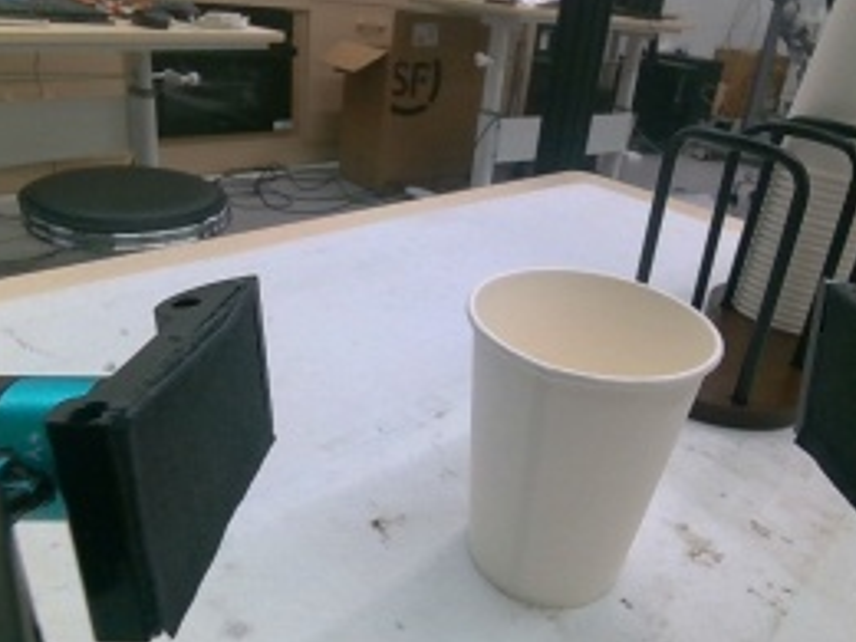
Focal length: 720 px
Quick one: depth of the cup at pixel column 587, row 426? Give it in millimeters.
about 189 millimeters
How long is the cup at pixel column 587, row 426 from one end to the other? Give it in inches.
about 4.1 inches
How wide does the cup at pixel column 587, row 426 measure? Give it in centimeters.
about 5.9 centimeters
